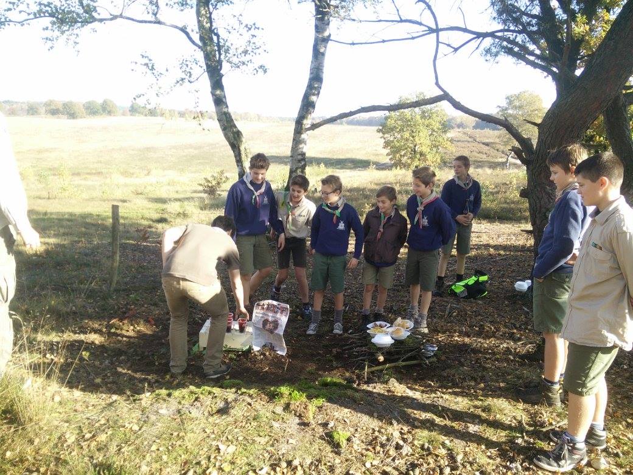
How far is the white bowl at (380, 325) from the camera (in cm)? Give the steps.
Edge pixels: (366, 325), (390, 325)
True size ≈ 24.9 cm
Size in the image = 390 − 366 = 24 px
Focal length ≈ 460 px
Distance = focal length × true size ÷ size in the image = 460 × 24.9 ÷ 24 = 477.2 cm
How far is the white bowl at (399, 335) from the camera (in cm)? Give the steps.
Edge pixels: (390, 336), (410, 333)
True size ≈ 19.2 cm
Size in the image = √((410 − 390)² + (336 − 333)²) = 20 px
Distance = focal length × true size ÷ size in the image = 460 × 19.2 ÷ 20 = 441.6 cm
